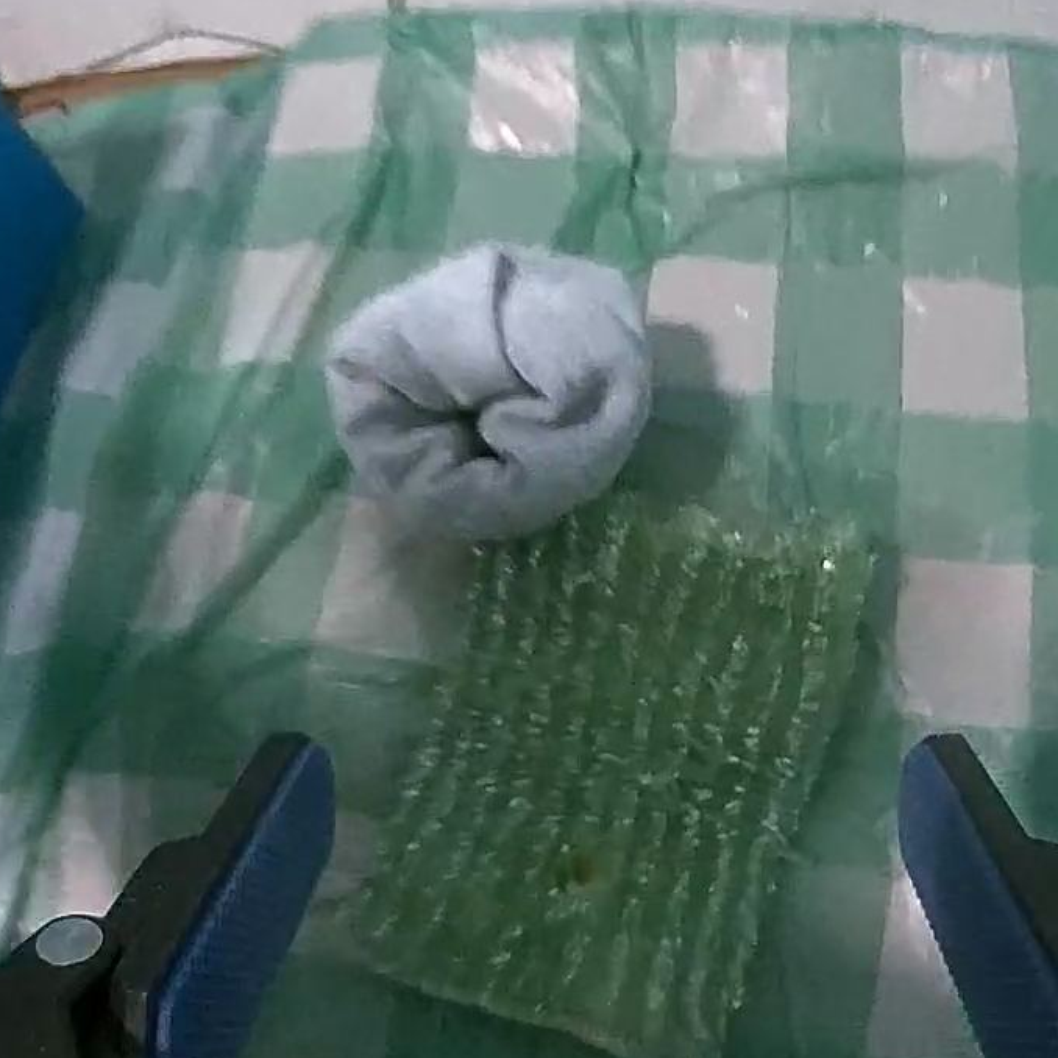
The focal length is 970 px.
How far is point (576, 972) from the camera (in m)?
0.157
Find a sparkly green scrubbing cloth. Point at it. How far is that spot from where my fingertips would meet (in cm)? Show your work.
Where the fingertips would meet: pixel (627, 770), depth ~ 12.9 cm
Sparkly green scrubbing cloth: pixel (612, 779), depth ~ 17.6 cm
Forward = object depth - fingertip depth = 17.6 - 12.9 = 4.7 cm
Right of the fingertips ~ -0.2 cm
Down from the fingertips ~ 1.5 cm
Distance = sqrt(forward**2 + right**2 + down**2) = sqrt(4.7**2 + (-0.2)**2 + 1.5**2) = 4.9 cm
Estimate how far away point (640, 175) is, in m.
0.234
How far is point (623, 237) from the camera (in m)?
0.229
